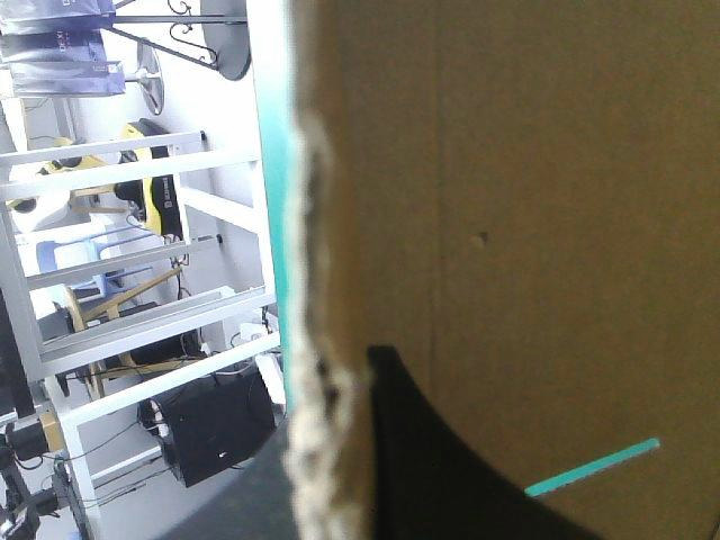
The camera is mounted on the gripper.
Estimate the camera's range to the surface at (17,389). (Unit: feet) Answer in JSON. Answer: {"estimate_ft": 5.8}
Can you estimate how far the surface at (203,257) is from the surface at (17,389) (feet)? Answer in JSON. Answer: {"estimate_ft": 6.1}
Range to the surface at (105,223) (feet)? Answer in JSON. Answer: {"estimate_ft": 13.2}
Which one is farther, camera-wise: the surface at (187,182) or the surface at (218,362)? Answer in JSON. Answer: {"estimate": "surface at (187,182)"}
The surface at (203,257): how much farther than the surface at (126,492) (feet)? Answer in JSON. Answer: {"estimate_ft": 2.6}
